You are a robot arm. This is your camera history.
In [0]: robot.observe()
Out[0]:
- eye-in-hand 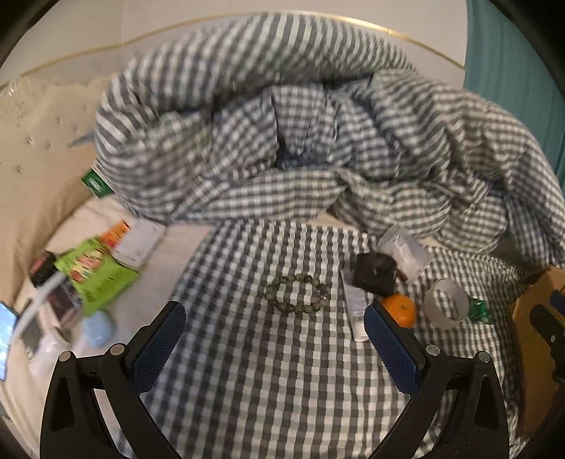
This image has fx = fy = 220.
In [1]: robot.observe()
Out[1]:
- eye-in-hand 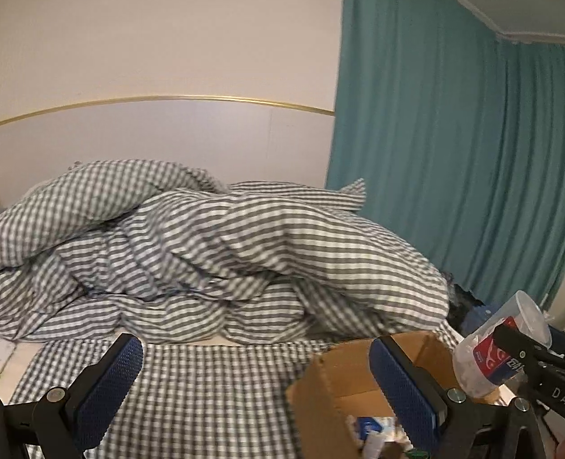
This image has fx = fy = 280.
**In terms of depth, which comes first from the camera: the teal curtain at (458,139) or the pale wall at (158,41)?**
the pale wall

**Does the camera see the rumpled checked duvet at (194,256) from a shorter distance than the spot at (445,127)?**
yep

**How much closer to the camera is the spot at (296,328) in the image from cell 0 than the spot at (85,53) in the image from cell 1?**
649 mm

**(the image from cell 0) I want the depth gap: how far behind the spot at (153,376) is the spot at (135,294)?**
198 mm

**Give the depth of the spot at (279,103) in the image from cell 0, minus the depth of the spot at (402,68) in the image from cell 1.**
-1097 mm

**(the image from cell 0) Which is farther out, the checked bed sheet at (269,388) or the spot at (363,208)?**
the spot at (363,208)

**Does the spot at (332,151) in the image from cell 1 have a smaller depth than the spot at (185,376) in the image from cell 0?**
nope

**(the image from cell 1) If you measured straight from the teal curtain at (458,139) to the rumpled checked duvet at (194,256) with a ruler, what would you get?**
1998 mm

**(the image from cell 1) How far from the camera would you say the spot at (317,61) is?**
1225 mm

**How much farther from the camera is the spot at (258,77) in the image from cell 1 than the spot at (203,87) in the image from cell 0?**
989 mm

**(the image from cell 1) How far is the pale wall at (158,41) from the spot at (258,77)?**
527 mm

